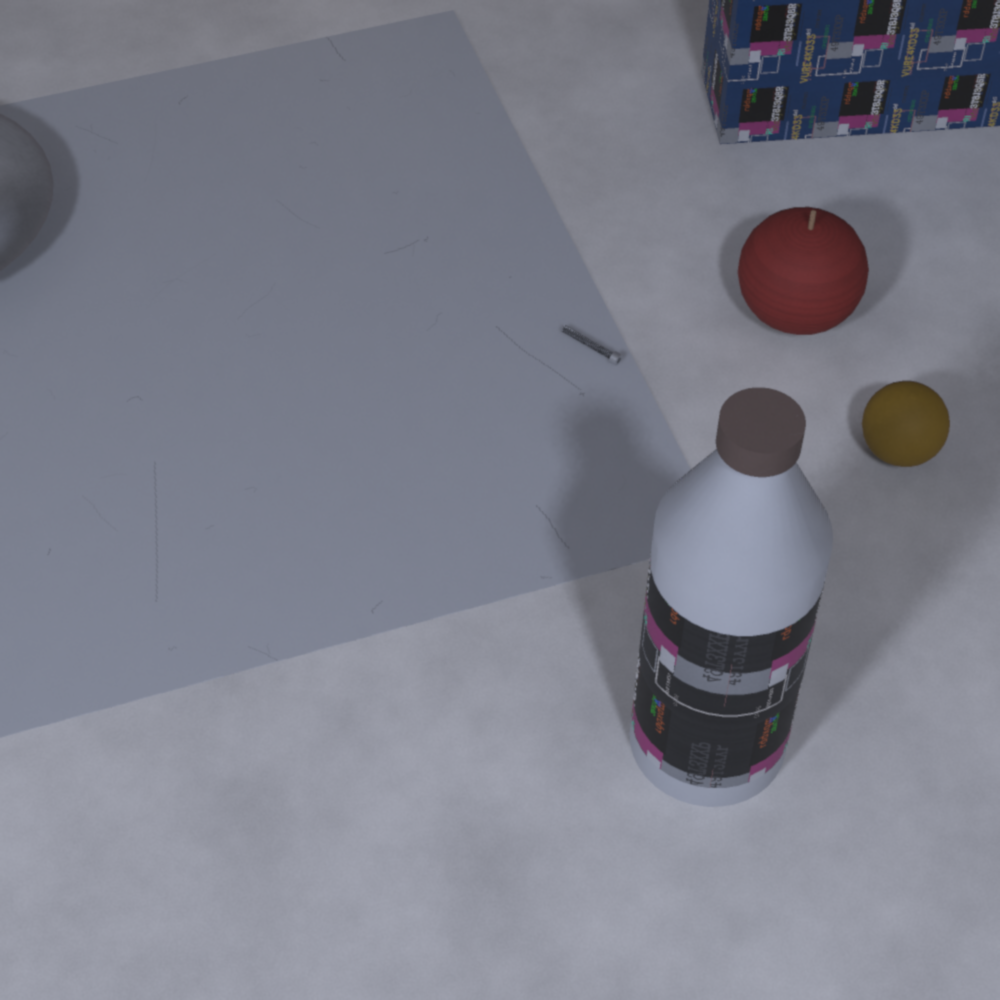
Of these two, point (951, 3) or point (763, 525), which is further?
point (951, 3)

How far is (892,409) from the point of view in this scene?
967mm

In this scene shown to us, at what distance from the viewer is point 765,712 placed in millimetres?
830

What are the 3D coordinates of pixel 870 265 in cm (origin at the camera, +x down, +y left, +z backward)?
(-11.8, -18.6, -107.5)

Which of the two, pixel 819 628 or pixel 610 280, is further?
pixel 610 280

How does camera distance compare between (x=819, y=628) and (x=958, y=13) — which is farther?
(x=958, y=13)

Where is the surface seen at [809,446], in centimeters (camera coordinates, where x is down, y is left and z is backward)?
(-2.5, -14.5, -100.1)

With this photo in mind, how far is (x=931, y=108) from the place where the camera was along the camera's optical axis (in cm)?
112.4

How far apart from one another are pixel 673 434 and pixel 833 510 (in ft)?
0.274

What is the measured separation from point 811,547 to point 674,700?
0.319 ft

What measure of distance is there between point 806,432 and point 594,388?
102mm

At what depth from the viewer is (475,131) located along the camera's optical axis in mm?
1131

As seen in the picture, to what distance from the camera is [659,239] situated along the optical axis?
1084mm

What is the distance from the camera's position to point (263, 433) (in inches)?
39.36

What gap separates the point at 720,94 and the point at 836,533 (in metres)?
0.272

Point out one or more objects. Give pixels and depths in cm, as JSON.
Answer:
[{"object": "bottle", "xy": [730, 608], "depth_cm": 77.1}]

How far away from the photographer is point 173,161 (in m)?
1.113

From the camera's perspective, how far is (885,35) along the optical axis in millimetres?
1081
